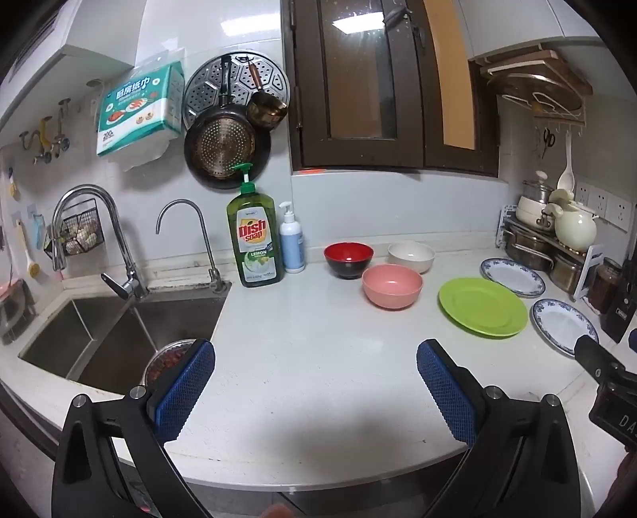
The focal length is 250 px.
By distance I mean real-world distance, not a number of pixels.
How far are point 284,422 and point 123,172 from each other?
0.773m

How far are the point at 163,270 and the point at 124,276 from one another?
177 mm

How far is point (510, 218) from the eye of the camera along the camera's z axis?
637 mm

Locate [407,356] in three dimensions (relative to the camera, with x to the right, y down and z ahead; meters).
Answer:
(0.149, 0.140, 0.364)

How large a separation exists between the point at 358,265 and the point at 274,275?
20.4 cm

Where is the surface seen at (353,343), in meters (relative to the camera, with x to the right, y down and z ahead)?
(0.065, 0.126, 0.406)

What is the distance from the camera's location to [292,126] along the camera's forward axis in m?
0.589

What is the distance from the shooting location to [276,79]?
469mm

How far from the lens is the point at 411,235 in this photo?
70.4 cm

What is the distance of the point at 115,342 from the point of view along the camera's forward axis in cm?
46.8

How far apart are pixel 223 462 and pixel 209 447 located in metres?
0.029

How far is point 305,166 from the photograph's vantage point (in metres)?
0.652

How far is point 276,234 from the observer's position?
0.574 metres

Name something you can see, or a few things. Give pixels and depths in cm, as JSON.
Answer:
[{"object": "sink", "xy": [120, 339], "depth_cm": 49.2}]

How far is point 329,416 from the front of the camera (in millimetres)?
282

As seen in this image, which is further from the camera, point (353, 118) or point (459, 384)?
point (353, 118)

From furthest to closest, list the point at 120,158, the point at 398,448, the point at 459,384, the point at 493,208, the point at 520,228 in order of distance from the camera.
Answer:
the point at 493,208 → the point at 520,228 → the point at 120,158 → the point at 398,448 → the point at 459,384

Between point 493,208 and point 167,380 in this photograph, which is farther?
point 493,208
